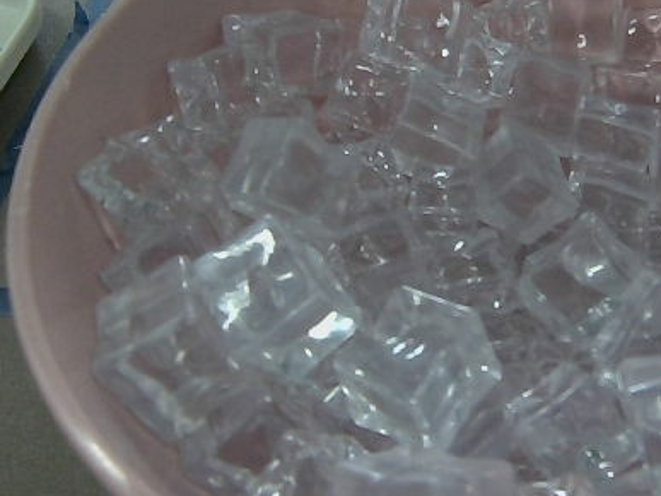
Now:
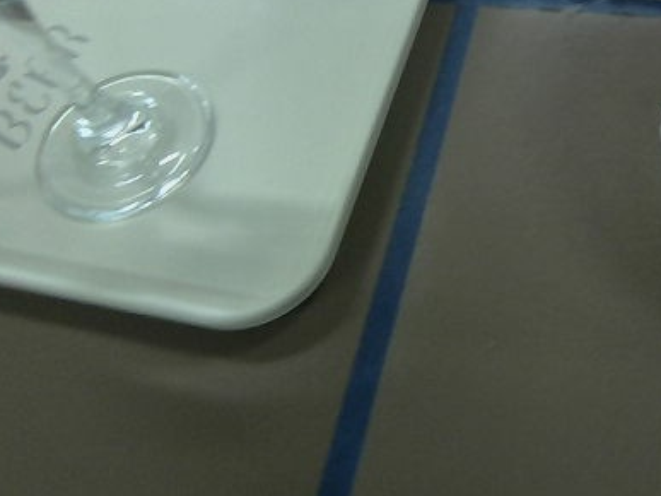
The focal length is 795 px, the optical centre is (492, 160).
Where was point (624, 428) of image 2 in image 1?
out of view
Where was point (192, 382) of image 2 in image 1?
out of view
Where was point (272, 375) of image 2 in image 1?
out of view
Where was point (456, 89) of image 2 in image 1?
out of view
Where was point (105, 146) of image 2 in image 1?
out of view
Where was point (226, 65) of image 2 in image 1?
out of view
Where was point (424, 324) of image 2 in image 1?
out of view
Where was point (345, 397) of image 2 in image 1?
out of view
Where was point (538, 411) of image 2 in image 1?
out of view
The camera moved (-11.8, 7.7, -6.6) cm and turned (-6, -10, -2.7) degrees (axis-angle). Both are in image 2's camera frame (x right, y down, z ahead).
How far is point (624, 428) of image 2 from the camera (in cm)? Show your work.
Same point in image 1: out of view, so can't triangulate
Estimated depth ~ 23.3 cm
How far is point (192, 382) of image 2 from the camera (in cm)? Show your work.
Same point in image 1: out of view, so can't triangulate
Estimated depth ~ 25.8 cm
